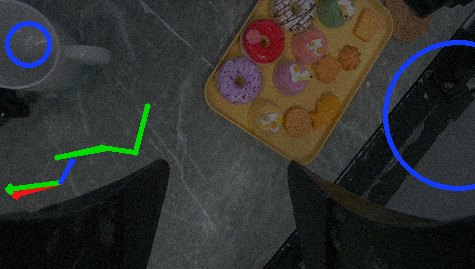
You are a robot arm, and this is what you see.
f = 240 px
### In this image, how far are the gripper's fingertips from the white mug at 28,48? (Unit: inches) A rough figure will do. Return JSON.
{"value_in": 13}

